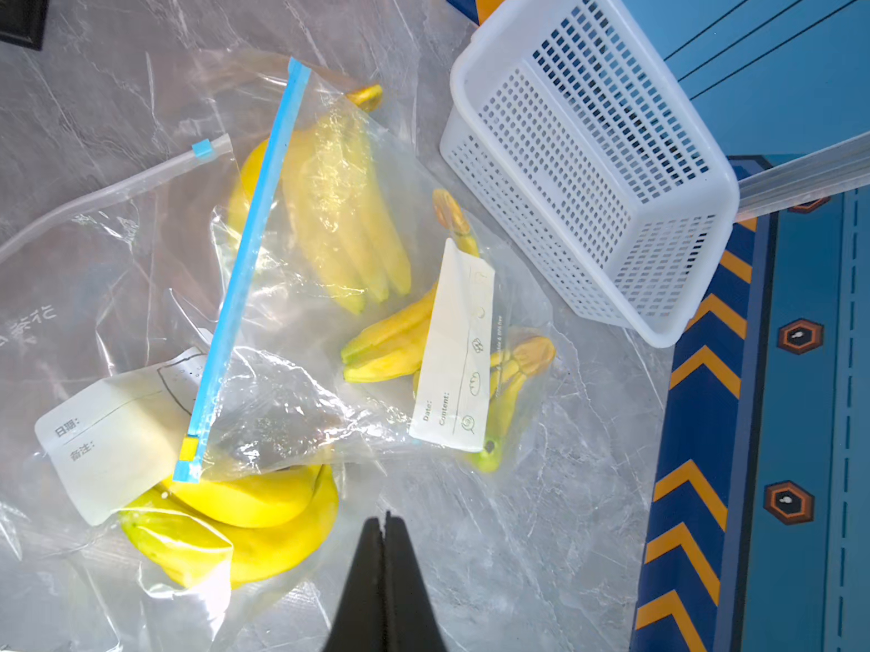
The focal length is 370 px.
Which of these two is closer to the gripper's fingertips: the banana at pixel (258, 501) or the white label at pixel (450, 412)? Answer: white label
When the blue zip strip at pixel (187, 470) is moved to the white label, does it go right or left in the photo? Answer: right
